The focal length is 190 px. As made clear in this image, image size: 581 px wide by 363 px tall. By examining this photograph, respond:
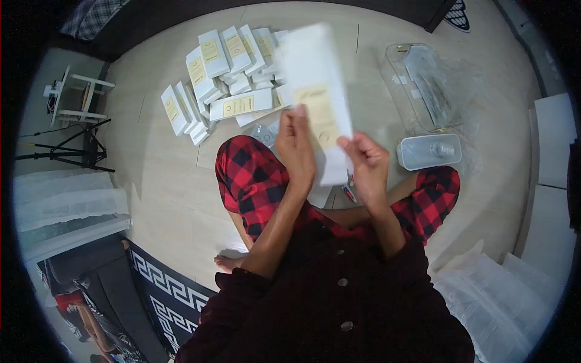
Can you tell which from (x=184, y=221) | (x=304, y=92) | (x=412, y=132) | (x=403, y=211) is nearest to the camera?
(x=304, y=92)

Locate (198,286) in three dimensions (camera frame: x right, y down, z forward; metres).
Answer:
(-0.425, 0.427, 0.615)

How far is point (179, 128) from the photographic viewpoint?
460 mm

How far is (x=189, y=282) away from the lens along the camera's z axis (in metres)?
0.621

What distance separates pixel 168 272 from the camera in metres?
0.635

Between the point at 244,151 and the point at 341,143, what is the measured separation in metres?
0.253

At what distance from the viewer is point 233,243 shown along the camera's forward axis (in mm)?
574

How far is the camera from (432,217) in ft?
1.147

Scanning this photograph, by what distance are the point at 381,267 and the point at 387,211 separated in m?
0.103

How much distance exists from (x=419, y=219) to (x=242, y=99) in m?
0.545

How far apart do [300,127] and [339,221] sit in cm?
28.6

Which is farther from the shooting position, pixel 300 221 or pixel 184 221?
pixel 184 221

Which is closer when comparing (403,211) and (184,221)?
(403,211)

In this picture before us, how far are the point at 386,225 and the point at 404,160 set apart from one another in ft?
0.778

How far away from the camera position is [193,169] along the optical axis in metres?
0.560

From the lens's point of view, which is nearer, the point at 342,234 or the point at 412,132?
the point at 342,234

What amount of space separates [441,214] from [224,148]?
572 mm

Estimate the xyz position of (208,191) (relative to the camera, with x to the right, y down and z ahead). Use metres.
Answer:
(-0.298, 0.018, 0.563)

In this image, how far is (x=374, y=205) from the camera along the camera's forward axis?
0.256 meters

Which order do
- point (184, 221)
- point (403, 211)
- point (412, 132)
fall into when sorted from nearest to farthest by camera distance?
point (403, 211) < point (412, 132) < point (184, 221)

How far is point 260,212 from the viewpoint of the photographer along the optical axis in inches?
16.03

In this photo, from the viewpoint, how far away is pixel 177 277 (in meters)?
0.628

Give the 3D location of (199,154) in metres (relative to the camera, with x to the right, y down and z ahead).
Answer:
(-0.330, -0.106, 0.552)
